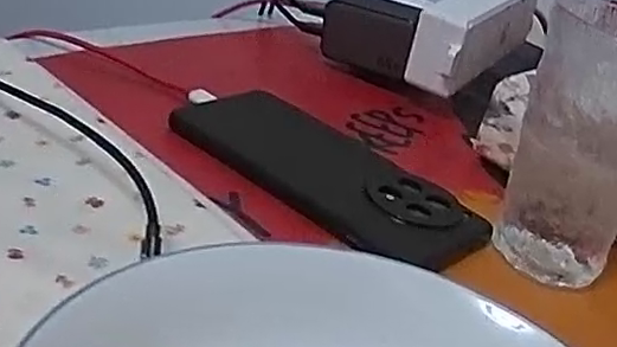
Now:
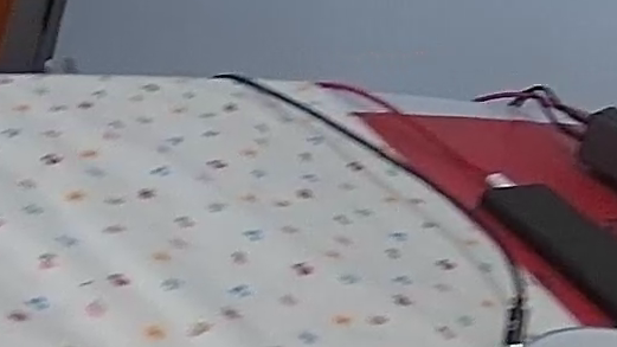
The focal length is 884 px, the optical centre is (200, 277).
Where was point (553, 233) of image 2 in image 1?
[252, 143]
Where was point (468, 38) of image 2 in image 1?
out of view
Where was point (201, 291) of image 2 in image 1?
out of view
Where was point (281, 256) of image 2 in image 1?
out of view
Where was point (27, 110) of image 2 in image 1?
out of view
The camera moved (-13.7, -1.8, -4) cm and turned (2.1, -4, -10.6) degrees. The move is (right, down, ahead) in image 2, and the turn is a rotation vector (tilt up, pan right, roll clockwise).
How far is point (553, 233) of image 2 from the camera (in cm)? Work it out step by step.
In image 1: (252, 143)
Lens distortion: too large to triangulate
Estimated depth ≈ 48.3 cm
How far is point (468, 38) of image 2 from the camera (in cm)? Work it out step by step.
In image 1: out of view, so can't triangulate
Estimated depth ≈ 104.7 cm
